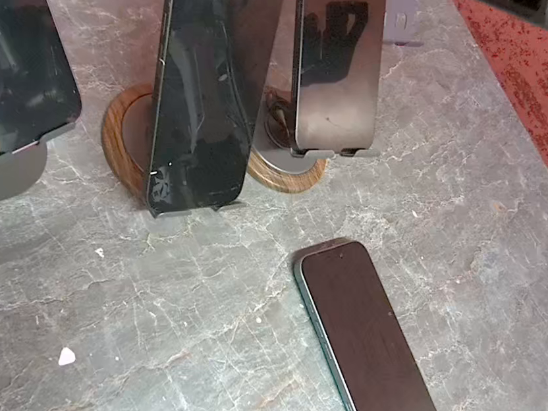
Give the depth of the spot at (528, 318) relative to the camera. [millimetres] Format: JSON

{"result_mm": 465}

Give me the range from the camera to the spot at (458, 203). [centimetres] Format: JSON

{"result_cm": 48.2}

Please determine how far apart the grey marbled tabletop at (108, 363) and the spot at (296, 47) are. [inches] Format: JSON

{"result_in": 8.4}

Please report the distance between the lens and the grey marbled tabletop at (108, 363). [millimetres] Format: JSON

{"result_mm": 233}

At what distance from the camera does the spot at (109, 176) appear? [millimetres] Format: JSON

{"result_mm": 277}

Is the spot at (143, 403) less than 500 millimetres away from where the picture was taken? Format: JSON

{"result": true}

